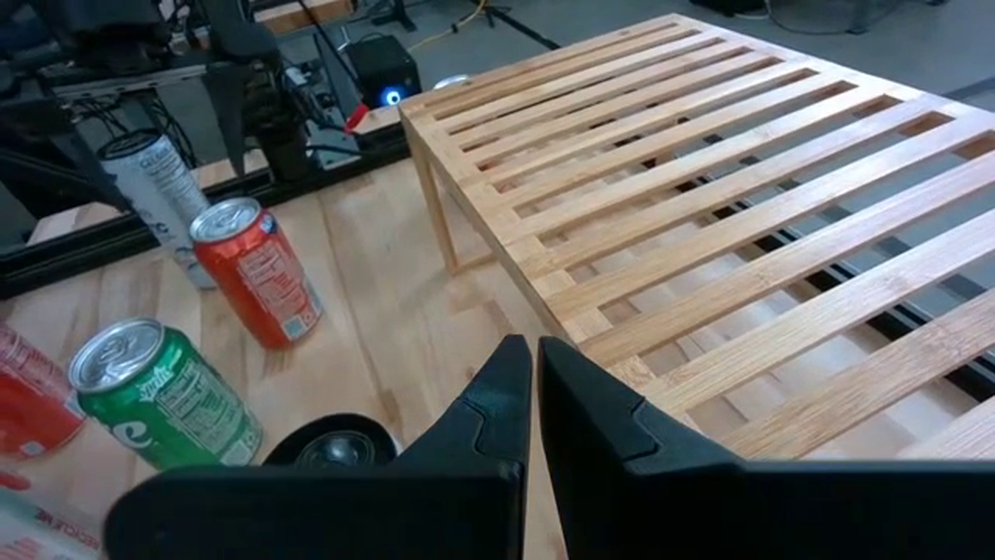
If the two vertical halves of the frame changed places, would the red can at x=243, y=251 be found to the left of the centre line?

no

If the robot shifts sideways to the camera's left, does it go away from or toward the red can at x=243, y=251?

toward

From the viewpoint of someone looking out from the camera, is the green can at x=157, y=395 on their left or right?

left

